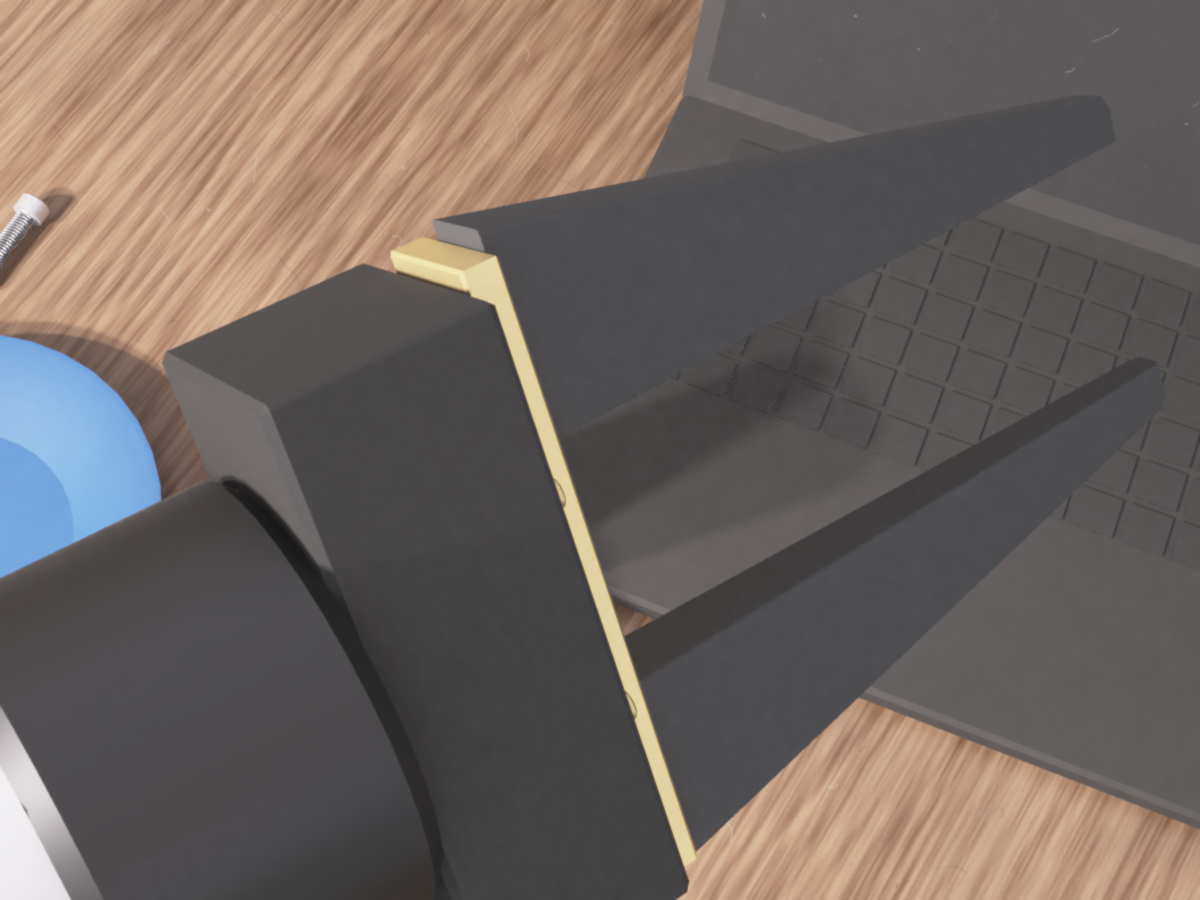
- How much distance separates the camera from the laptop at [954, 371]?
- 71.4 centimetres
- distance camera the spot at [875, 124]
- 74.5 centimetres
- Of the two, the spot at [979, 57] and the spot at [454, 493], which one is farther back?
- the spot at [979, 57]
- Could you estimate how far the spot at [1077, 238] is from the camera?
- 73.9 centimetres
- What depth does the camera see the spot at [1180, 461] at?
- 69.7 centimetres
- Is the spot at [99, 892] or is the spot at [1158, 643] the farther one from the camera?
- the spot at [1158, 643]
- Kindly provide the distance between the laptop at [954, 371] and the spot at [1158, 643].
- 12.7 centimetres
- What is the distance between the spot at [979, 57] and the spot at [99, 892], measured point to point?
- 57.6 centimetres
